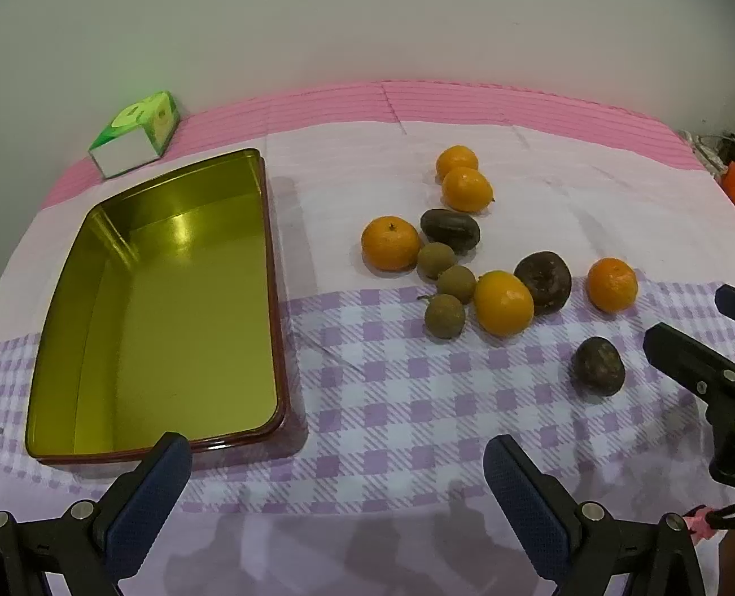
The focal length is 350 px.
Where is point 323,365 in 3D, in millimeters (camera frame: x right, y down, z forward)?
(-25, 39, 198)

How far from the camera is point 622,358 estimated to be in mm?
194

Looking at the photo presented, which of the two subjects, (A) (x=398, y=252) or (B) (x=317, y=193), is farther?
(B) (x=317, y=193)

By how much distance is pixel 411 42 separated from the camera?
1.320 feet

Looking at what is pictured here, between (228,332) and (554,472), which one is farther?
(228,332)

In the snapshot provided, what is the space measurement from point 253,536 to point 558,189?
0.373 m

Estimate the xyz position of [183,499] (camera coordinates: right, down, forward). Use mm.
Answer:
(-101, 111, 149)

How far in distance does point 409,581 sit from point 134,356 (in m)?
0.226

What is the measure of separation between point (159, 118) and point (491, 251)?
17.43 inches

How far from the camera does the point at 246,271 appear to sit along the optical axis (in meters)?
0.241

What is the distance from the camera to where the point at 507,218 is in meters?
0.270

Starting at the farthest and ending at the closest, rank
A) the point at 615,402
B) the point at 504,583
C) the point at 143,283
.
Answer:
1. the point at 143,283
2. the point at 615,402
3. the point at 504,583

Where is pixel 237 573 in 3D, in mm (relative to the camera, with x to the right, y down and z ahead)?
(-64, 140, 126)

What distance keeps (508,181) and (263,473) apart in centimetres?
31.2

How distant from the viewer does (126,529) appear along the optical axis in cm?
5.2

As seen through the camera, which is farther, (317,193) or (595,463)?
(317,193)

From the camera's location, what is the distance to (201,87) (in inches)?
16.11

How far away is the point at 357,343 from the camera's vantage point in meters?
0.206

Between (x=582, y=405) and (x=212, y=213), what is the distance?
32.1 cm

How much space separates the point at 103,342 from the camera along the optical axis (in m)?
0.208

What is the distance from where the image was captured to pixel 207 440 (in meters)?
0.126

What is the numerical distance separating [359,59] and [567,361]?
46.8cm

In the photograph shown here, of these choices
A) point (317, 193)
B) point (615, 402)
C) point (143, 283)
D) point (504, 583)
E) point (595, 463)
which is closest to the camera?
point (504, 583)
